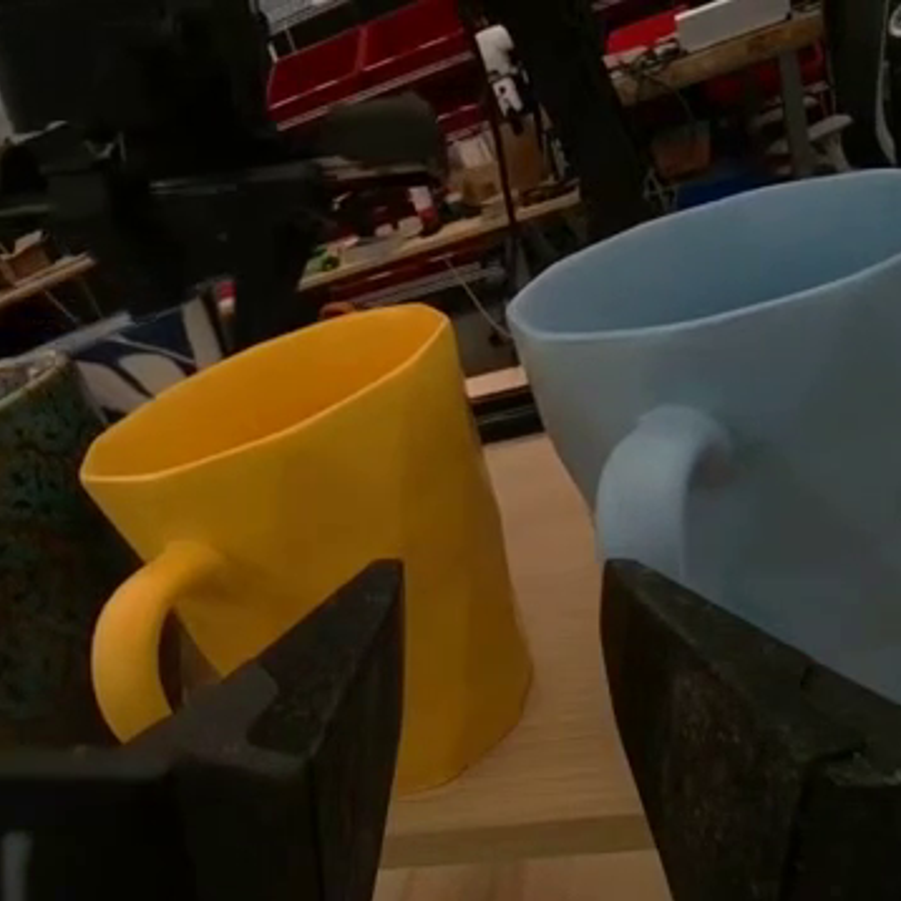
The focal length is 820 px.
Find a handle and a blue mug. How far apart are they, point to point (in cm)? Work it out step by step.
Handle: pixel (132, 700), depth ~ 14.6 cm
Blue mug: pixel (753, 341), depth ~ 12.9 cm
Difference across the image ~ 12.2 cm
Depth difference = 14.6 - 12.9 = 1.7 cm
Distance = sqrt(difference across the image**2 + depth difference**2) = sqrt(12.2**2 + 1.7**2) = 12.3 cm
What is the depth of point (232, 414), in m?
0.222
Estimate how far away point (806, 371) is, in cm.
13.0
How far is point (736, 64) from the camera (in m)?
2.563
